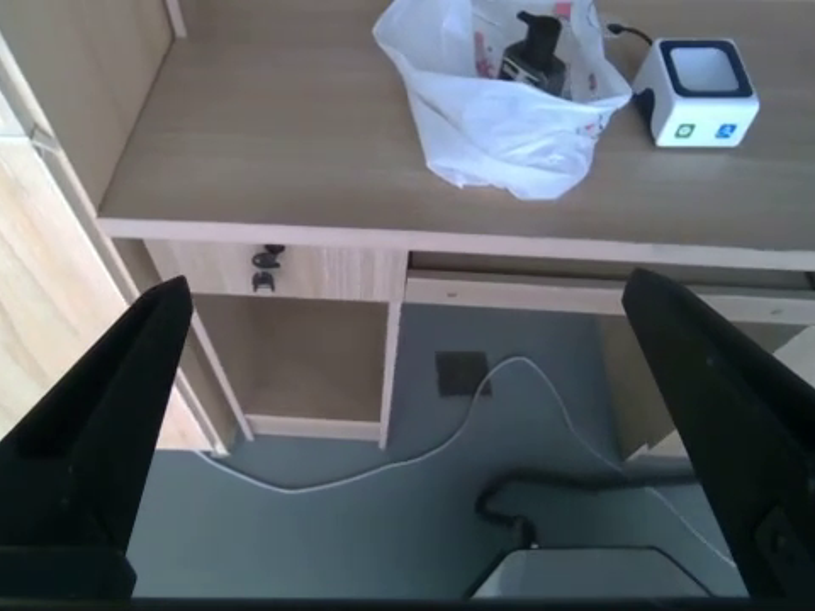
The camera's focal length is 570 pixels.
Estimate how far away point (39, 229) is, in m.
0.55
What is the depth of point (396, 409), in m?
1.19
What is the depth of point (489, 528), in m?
1.06
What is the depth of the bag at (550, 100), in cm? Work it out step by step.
True size ≈ 20.8 cm
Endpoints: (410, 100), (629, 100)
Apparent size = 629 - 410 = 219 px
Distance from the camera = focal length × true size / apparent size = 570 × 20.8 / 219 = 54.1 cm
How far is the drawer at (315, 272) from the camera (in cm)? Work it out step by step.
True size ≈ 27.5 cm
Endpoints: (157, 265), (405, 277)
Apparent size = √((405 - 157)² + (277 - 265)²) = 248 px
Distance from the camera = focal length × true size / apparent size = 570 × 27.5 / 248 = 63.2 cm
